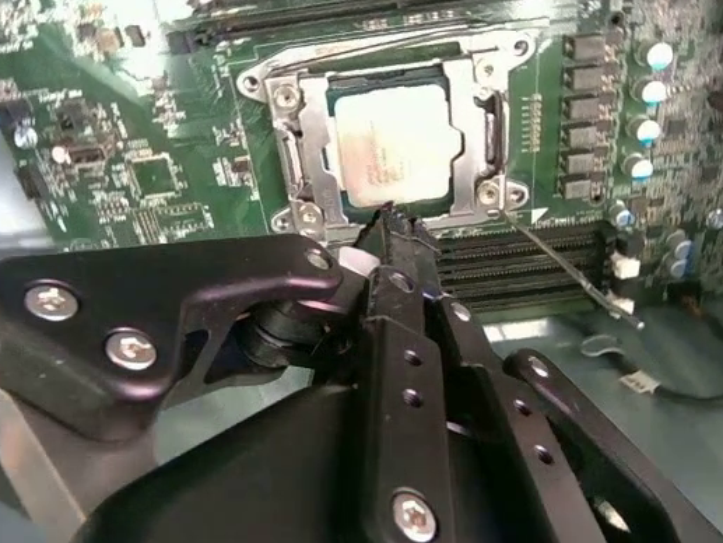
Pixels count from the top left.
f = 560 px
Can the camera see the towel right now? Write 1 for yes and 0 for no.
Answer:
0
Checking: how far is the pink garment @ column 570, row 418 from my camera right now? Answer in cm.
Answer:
not in view
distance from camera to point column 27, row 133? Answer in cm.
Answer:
20.2 cm
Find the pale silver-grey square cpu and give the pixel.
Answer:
column 392, row 153
